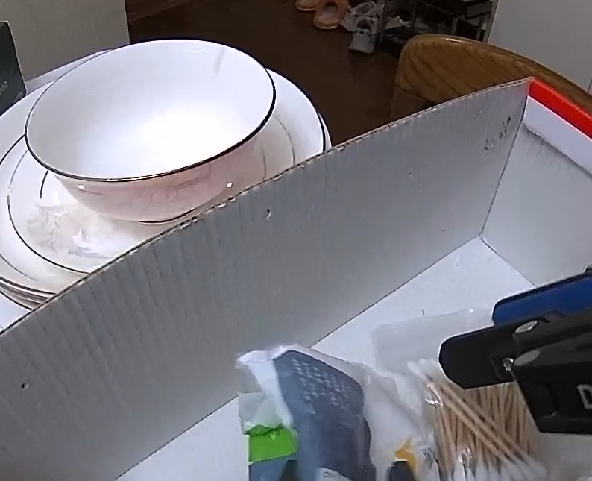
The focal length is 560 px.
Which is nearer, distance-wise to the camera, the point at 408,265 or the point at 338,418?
the point at 338,418

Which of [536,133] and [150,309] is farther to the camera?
[536,133]

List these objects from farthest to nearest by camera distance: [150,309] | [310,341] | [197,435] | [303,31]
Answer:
1. [303,31]
2. [310,341]
3. [197,435]
4. [150,309]

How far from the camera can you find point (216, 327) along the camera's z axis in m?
0.20

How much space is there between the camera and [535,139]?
245 millimetres

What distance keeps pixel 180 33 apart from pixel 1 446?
2.21 metres

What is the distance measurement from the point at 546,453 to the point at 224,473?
0.442 ft

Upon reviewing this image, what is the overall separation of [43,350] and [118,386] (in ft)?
0.12

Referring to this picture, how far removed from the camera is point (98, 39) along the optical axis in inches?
44.67

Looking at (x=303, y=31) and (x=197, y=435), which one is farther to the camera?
(x=303, y=31)

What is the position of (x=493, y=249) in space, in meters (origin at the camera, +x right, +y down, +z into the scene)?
(0.110, 0.003, 0.301)

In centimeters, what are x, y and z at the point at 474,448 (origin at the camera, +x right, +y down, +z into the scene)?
(6.9, 8.0, 19.8)

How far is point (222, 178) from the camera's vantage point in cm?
23.5

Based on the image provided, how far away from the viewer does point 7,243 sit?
247 millimetres

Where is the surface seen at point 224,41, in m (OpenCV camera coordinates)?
(-0.283, -0.779, 2.069)

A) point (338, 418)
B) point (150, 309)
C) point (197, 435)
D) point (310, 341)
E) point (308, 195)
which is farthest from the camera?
point (310, 341)

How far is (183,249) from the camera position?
0.16 m

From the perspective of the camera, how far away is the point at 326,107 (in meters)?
1.74

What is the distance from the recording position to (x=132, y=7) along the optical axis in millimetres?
2293

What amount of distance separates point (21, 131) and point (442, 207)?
24.1 cm

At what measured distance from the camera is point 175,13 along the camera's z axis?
7.432 ft

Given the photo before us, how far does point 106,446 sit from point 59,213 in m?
0.13

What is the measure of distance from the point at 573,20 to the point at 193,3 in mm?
1585
